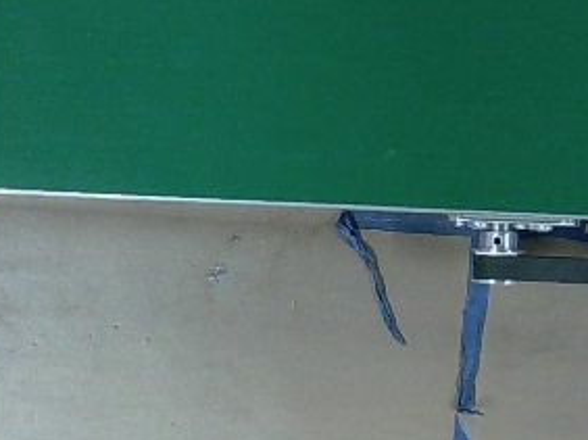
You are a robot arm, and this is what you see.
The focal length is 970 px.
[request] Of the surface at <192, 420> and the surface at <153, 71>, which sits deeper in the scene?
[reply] the surface at <192, 420>
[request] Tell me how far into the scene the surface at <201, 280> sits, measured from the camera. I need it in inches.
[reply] about 17.2 inches
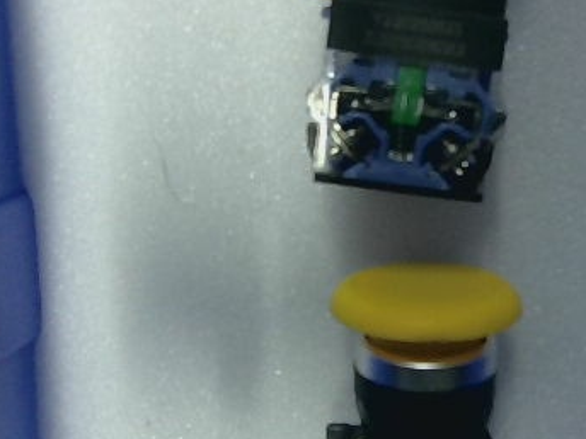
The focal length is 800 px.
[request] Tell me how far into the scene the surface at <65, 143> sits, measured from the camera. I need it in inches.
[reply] about 7.7 inches
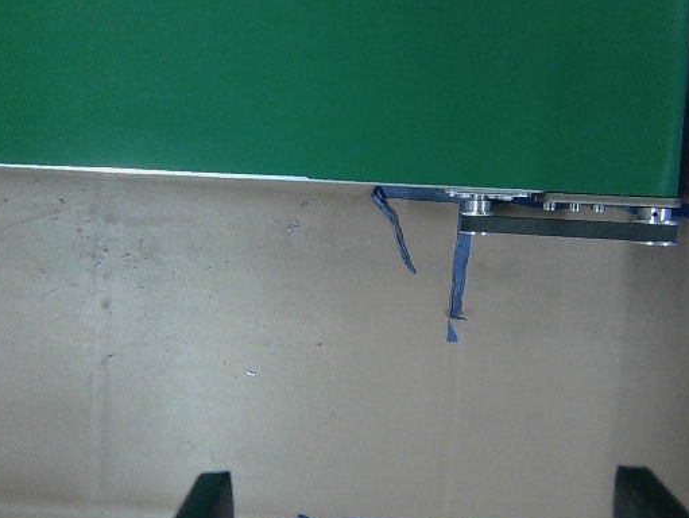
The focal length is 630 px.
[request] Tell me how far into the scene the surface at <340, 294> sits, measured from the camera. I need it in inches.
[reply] about 17.1 inches
